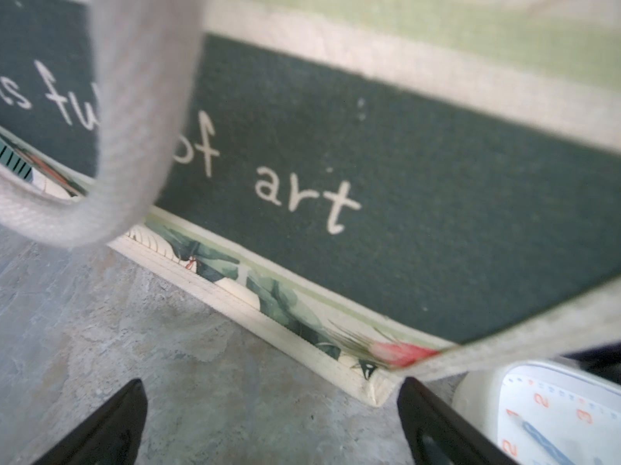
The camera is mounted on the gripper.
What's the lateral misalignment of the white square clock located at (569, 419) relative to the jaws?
13.7 cm to the right
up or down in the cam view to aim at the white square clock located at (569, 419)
down
